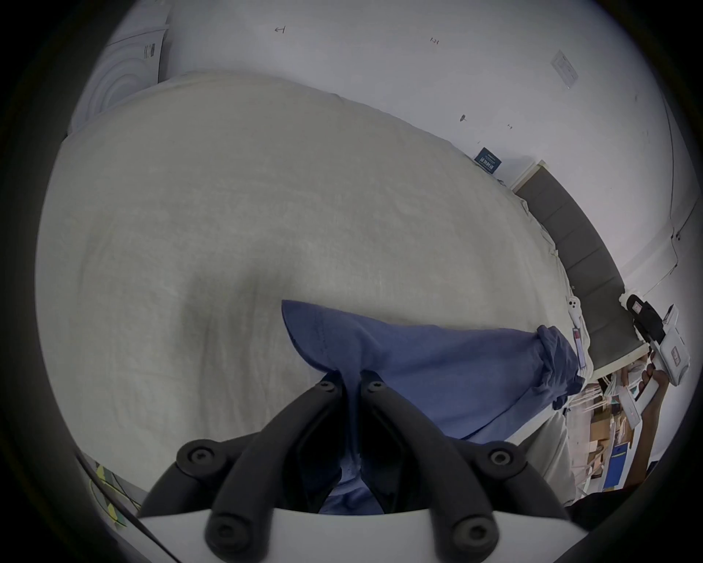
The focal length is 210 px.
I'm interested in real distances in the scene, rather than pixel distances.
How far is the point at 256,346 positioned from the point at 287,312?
3.7 cm

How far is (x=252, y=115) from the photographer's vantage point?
0.983ft

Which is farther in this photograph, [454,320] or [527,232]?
[527,232]

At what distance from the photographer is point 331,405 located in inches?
3.07

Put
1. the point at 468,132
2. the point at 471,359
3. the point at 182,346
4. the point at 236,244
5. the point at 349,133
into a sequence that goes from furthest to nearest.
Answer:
the point at 468,132
the point at 349,133
the point at 471,359
the point at 236,244
the point at 182,346

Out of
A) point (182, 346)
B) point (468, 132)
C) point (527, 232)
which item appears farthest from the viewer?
point (468, 132)

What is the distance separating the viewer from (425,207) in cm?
33.9

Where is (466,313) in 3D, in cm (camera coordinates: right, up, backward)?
(15.7, -4.4, -25.7)

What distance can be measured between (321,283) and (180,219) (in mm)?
166

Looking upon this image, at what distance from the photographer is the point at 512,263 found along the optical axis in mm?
413

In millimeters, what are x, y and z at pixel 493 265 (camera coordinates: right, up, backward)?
(287, 34, -358)

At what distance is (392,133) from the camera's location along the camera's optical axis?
51.5 cm

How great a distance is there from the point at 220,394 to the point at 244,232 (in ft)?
0.484

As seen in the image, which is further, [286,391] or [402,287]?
[402,287]

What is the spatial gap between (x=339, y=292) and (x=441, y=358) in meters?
0.121

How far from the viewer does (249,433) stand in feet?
0.369

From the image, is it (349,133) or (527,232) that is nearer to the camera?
(349,133)

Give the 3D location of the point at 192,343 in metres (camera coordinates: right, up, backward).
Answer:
(-0.123, -0.047, -0.124)

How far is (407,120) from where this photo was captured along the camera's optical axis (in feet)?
2.683

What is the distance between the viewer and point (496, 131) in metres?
0.777

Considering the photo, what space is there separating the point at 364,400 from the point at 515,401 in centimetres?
28.1

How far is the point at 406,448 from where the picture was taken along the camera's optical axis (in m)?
0.051
